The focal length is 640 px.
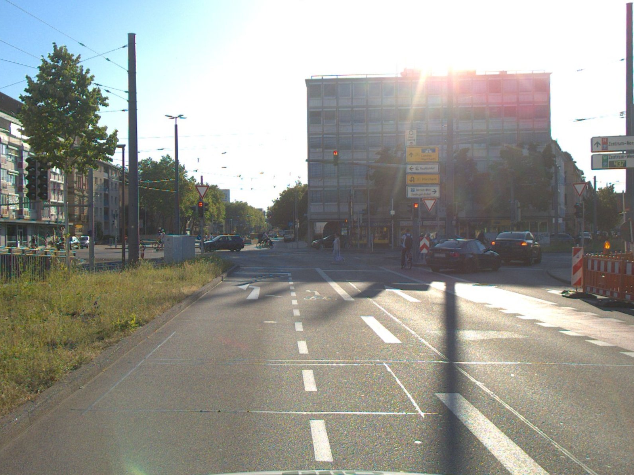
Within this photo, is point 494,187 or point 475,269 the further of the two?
point 494,187

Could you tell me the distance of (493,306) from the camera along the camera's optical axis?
14.6 m

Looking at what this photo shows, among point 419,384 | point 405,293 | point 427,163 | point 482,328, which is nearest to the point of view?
point 419,384

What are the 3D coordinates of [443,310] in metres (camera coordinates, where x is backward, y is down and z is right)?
(-13.39, 1.46, 2.64)

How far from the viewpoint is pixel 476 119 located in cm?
7759

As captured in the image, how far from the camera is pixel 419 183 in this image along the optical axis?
36271mm

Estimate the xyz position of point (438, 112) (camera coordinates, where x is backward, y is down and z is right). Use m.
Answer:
(-77.91, -14.48, 14.79)

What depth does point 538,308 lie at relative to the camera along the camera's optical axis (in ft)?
46.4

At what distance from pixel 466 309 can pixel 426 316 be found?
1.77 metres

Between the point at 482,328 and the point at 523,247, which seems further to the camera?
the point at 523,247

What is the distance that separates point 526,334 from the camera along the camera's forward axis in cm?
1035

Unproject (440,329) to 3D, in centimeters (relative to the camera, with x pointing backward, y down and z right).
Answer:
(-1060, 144, 204)

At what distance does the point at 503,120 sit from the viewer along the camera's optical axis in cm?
7765

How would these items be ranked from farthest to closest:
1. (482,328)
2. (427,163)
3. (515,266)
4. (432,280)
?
(427,163) > (515,266) > (432,280) > (482,328)

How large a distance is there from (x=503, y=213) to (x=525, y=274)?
5427 cm

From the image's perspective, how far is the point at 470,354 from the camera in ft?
27.7

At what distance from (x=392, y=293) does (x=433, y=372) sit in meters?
9.82

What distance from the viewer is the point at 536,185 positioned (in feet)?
233

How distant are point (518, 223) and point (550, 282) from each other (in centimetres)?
5243

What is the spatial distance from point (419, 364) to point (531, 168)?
2782 inches

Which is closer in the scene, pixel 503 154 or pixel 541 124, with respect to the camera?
pixel 503 154

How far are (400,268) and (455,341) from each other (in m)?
19.6

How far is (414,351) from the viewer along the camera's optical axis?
27.9ft
